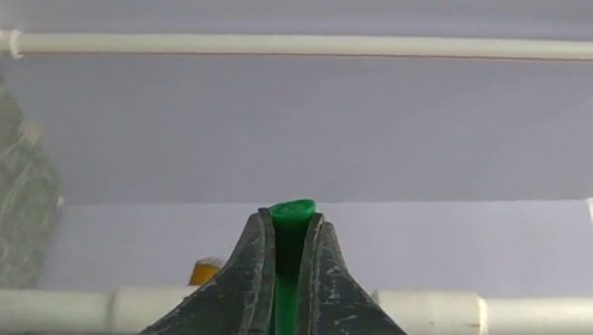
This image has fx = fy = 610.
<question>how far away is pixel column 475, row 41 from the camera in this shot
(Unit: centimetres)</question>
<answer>70.3cm</answer>
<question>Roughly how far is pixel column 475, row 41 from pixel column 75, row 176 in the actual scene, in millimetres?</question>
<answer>633mm</answer>
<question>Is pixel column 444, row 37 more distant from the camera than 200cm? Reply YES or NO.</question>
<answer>NO</answer>
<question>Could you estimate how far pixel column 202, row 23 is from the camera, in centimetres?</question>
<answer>70.1cm</answer>
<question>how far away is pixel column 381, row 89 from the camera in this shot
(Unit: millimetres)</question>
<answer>789mm</answer>
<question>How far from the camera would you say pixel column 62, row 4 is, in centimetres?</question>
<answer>68.1cm</answer>
